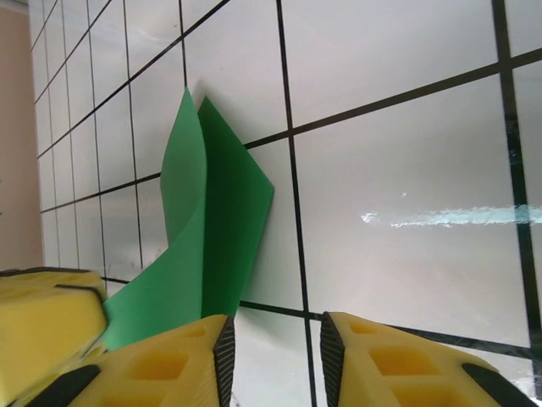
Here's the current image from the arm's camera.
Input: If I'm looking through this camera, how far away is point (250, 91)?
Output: roughly 20.7 centimetres
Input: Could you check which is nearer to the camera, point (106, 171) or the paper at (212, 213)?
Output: the paper at (212, 213)
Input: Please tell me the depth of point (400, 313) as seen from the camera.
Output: roughly 14.6 centimetres
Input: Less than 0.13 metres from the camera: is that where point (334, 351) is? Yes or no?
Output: yes
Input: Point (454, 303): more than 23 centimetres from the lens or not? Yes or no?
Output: no
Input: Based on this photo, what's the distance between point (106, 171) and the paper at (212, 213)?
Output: roughly 20.8 centimetres
